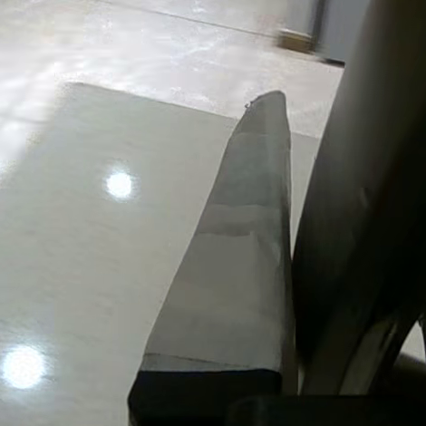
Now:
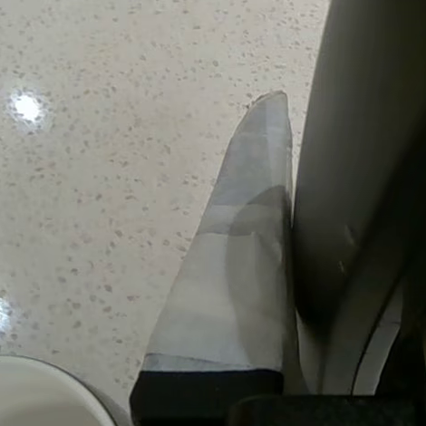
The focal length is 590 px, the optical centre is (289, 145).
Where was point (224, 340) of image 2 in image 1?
moved
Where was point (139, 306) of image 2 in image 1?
out of view
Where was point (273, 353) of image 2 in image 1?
on the gripper
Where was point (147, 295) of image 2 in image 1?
out of view
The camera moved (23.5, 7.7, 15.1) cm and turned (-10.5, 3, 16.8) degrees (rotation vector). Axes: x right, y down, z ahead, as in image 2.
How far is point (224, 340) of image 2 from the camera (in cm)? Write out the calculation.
Match in image 1: it moved, so can't triangulate
Depth ≈ 7.7 cm
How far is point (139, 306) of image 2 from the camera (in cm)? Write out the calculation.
Match in image 1: out of view, so can't triangulate
Depth ≈ 28.4 cm
